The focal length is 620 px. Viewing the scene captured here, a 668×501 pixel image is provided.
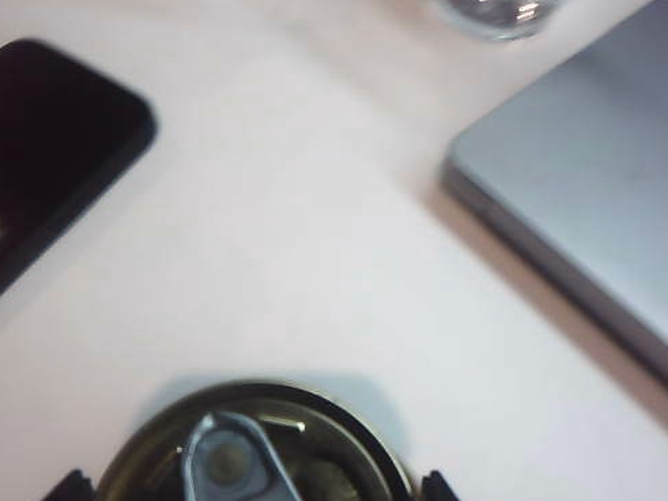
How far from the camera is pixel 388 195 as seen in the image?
0.24 meters

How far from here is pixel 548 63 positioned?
0.28 metres

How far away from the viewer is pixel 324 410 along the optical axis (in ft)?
0.34

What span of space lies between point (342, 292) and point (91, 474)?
0.10 metres

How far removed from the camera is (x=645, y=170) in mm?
227

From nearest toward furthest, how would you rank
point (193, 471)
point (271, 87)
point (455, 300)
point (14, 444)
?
point (193, 471)
point (14, 444)
point (455, 300)
point (271, 87)

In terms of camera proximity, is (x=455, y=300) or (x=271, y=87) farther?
(x=271, y=87)

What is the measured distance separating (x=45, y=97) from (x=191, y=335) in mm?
120

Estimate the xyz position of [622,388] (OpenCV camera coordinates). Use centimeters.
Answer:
(9.5, 4.6, 20.7)

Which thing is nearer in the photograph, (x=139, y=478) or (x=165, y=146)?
(x=139, y=478)

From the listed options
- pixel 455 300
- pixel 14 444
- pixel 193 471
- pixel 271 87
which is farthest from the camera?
pixel 271 87

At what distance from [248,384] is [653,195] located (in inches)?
6.97

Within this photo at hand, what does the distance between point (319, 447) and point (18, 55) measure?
0.775ft

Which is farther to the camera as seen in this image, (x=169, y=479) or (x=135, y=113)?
(x=135, y=113)

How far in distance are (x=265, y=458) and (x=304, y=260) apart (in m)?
0.13

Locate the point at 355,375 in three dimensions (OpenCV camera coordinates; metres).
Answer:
(0.007, 0.042, 0.207)

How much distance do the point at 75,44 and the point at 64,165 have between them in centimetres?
7.9

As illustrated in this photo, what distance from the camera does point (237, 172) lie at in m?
0.25

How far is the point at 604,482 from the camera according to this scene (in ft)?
0.63

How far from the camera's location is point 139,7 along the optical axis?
294 mm

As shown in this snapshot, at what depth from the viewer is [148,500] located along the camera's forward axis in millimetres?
96

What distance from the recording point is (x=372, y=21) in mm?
293

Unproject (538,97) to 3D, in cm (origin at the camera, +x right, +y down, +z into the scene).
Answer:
(7.9, -5.9, 24.3)
